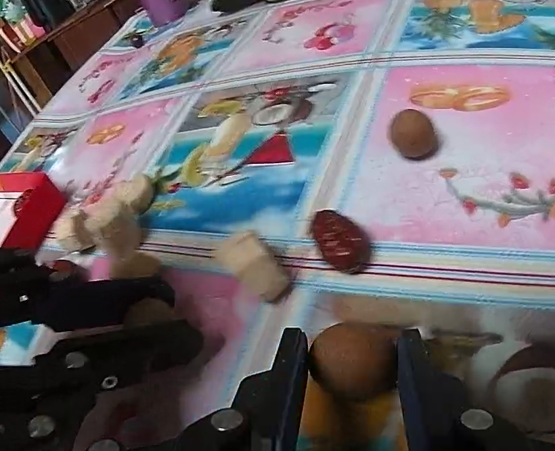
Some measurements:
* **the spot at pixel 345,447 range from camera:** 116 mm
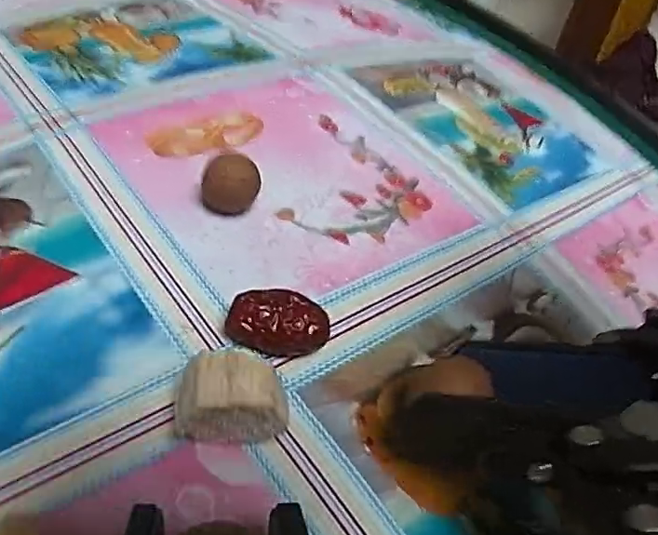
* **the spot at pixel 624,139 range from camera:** 362 mm
